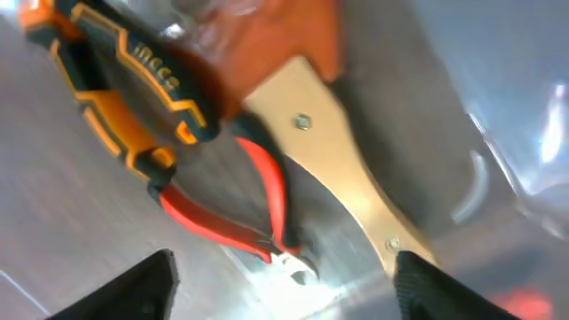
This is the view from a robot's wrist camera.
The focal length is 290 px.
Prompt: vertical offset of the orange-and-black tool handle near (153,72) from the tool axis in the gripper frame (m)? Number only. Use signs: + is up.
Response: 0.054

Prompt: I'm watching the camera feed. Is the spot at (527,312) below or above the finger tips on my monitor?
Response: below

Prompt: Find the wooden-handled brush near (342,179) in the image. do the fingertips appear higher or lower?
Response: lower

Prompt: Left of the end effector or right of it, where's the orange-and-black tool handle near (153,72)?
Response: left

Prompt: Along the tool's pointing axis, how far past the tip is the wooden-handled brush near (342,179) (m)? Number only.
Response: 0.050

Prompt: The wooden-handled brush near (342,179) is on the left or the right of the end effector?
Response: right

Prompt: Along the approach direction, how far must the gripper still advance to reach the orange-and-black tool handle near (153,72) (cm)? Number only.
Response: 5.6

